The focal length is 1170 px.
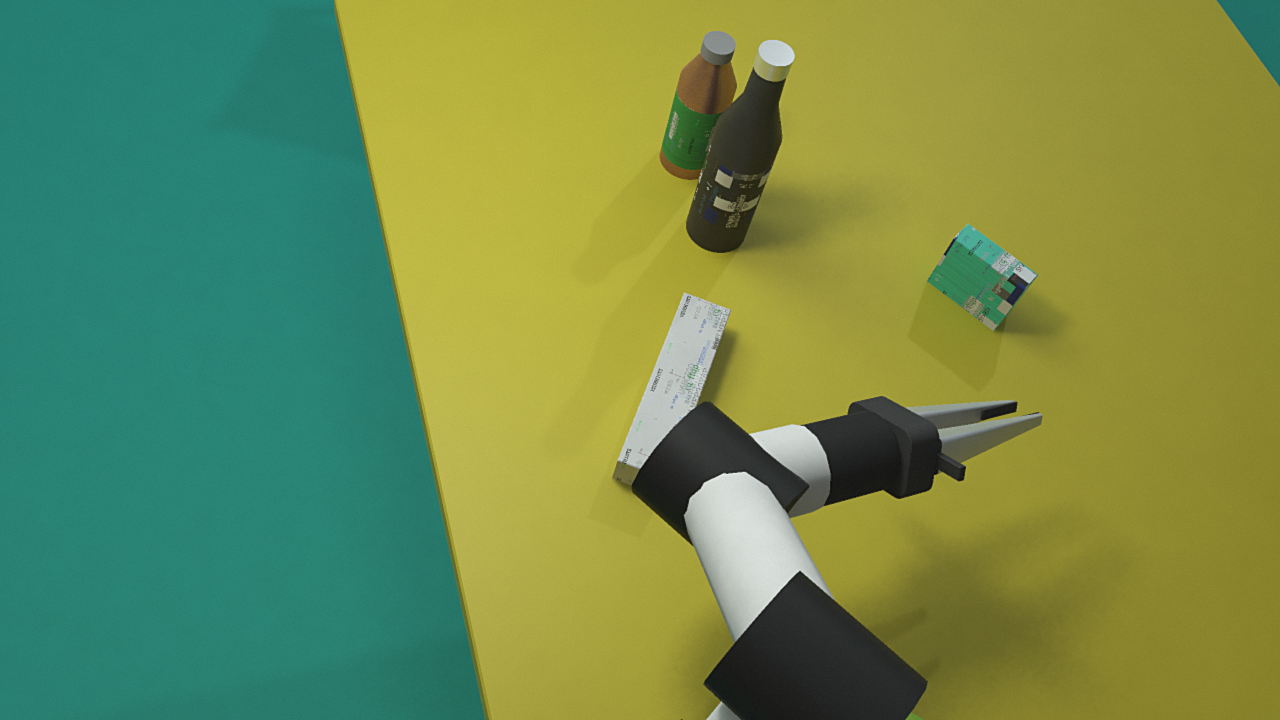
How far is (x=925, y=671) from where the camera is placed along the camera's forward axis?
0.937 meters

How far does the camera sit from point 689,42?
4.191 feet

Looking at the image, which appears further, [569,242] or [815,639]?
[569,242]

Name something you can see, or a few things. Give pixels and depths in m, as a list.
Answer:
- bottle [699,106]: 1.086 m

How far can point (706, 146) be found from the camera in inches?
44.61

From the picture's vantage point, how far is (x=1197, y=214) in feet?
4.145

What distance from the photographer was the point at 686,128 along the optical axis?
1.114m

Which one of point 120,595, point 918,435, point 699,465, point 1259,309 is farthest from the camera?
point 120,595

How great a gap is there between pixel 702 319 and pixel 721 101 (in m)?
0.208

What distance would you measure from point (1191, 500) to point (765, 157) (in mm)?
500

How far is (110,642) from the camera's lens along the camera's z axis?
5.583ft

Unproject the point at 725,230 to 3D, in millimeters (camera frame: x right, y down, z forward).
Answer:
(80, -122, 1099)

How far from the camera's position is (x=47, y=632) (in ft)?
5.561

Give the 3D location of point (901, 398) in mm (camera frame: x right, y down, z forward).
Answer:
(240, 35, 1073)

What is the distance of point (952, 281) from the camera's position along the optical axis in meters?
1.128

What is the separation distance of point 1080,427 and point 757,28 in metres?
0.560

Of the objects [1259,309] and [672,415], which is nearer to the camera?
[672,415]

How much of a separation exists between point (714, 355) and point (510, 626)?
29.4 cm
